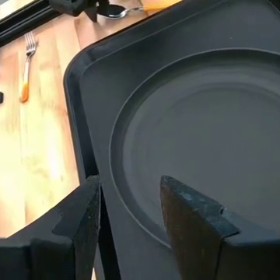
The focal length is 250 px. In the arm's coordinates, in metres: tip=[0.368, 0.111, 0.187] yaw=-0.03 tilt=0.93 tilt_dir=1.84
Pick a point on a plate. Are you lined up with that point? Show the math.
Plate: at (228, 140)
Where the gripper would land, going straight down: (187, 243)
Gap right in the image ≈ 0.062 m
Gap up in the image ≈ 0.109 m
Image right, in the arm's axes = (cos(yaw), sin(yaw)) = (cos(-0.03), sin(-0.03)) = (1.000, -0.030)
Image up, in the arm's axes = (-sin(yaw), cos(yaw)) = (0.030, 1.000)
Move = gap right × image right + gap up × image up = 0.062 × (1.000, -0.030) + 0.109 × (0.030, 1.000) = (0.065, 0.107) m
Target = tip + move = (0.368, 0.111) + (0.065, 0.107) = (0.433, 0.218) m
Distance to move = √(0.065² + 0.107²) = 0.125 m
Lined up (within 0.02 m)? 0.125 ≥ 0.02, so no
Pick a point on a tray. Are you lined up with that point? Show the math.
Tray: at (84, 85)
Where the gripper would land, going straight down: (187, 243)
Gap right in the image ≈ -0.132 m
Gap up in the image ≈ 0.252 m
Image right, in the arm's axes = (cos(yaw), sin(yaw)) = (cos(-0.03), sin(-0.03)) = (1.000, -0.030)
Image up, in the arm's axes = (-sin(yaw), cos(yaw)) = (0.030, 1.000)
Move = gap right × image right + gap up × image up = -0.132 × (1.000, -0.030) + 0.252 × (0.030, 1.000) = (-0.124, 0.256) m
Target = tip + move = (0.368, 0.111) + (-0.124, 0.256) = (0.244, 0.367) m
Distance to move = √((-0.124)² + 0.256²) = 0.284 m
Lined up (within 0.02 m)? 0.284 ≥ 0.02, so no
